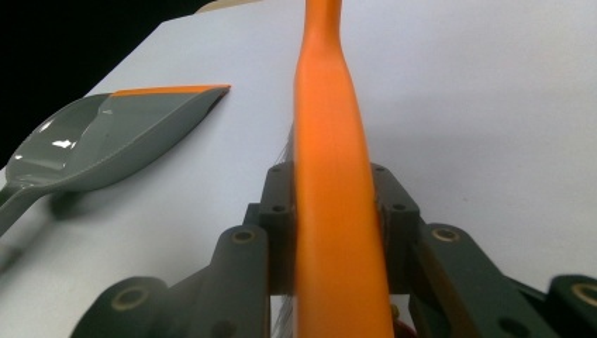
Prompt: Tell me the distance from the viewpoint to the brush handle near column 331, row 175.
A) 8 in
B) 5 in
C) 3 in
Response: C

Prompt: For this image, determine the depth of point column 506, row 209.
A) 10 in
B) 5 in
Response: B

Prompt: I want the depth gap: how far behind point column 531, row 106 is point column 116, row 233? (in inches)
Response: 2 in

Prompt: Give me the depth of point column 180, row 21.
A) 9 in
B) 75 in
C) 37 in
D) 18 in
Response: D

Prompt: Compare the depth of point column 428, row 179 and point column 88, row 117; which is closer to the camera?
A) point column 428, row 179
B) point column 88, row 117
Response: A

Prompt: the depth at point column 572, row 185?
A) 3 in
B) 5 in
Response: B

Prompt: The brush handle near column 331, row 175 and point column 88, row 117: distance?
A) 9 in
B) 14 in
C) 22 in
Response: B

